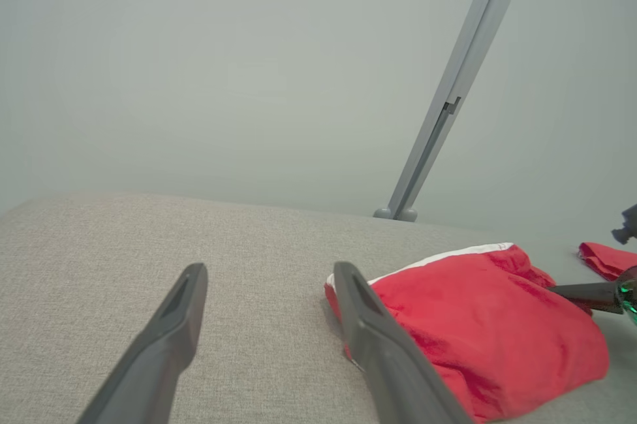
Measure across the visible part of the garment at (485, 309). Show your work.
Actual size: about 15.6 cm
Edge pixels: (443, 254), (554, 397)
Size in pixels = sqrt((554 - 443)^2 + (397 - 254)^2) = 181 px
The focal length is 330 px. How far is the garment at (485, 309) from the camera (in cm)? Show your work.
Depth = focal length * actual size / size in pixels = 330 * 15.6 / 181 = 28.4 cm
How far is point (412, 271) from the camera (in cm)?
31.4
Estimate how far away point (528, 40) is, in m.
0.59
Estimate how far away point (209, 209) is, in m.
0.44
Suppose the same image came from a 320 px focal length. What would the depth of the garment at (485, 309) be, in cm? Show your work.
Depth = focal length * actual size / size in pixels = 320 * 15.6 / 181 = 27.6 cm
